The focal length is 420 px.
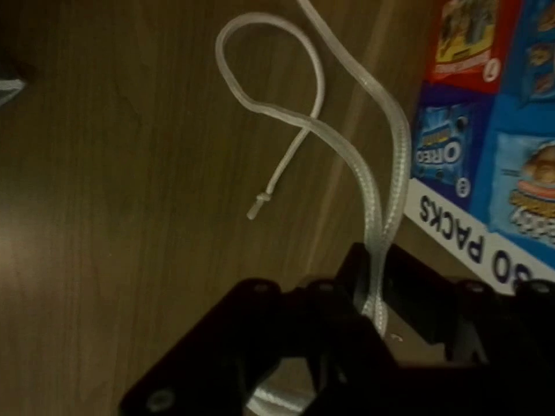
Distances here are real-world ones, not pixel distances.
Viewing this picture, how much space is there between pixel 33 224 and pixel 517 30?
15.84 inches

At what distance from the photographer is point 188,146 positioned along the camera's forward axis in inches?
14.71

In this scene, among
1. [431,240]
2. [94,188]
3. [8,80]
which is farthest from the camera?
[431,240]

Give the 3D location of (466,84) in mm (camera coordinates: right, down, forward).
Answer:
(137, -90, 301)

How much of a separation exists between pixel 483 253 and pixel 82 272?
349mm

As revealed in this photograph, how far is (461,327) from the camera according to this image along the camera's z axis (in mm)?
119

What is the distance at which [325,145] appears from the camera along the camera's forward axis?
1.293 feet

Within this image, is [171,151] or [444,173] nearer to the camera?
[444,173]

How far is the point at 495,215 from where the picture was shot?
0.27m

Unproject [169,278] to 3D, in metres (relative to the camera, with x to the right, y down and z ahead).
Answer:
(-0.106, 0.070, 0.426)

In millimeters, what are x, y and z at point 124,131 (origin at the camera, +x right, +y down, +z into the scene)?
(-128, -64, 361)

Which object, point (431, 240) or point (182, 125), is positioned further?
point (431, 240)

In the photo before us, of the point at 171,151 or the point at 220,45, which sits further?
the point at 171,151

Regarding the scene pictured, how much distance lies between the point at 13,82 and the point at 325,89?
24.3 centimetres

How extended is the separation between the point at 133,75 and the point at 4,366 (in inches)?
12.94

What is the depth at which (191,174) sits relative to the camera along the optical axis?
385 mm

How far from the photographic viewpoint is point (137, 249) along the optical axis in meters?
0.41

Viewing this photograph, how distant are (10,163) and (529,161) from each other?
0.39 metres

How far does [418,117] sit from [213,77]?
0.597 ft

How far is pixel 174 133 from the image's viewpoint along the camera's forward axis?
0.37m

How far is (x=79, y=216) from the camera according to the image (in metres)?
0.39

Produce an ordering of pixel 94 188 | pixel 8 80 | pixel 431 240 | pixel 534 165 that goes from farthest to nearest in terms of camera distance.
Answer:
pixel 431 240
pixel 94 188
pixel 8 80
pixel 534 165

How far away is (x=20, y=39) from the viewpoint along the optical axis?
0.32m
